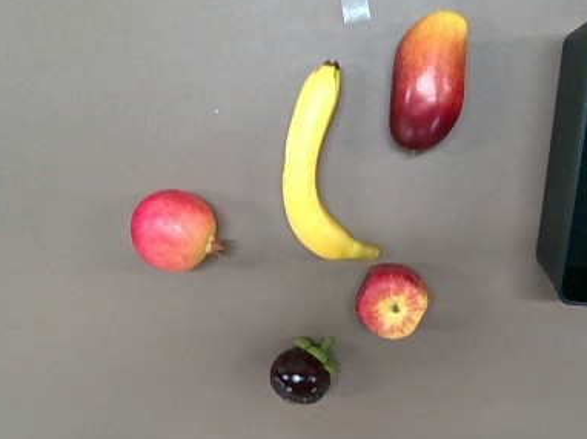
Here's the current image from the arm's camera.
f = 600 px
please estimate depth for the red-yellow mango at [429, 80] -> 51 cm
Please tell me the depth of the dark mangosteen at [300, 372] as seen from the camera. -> 57 cm
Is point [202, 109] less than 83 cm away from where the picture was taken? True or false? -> true
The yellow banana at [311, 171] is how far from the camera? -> 55 cm
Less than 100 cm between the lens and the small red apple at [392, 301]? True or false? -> true
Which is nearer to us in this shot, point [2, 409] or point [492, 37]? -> point [492, 37]
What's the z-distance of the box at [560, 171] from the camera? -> 51 cm
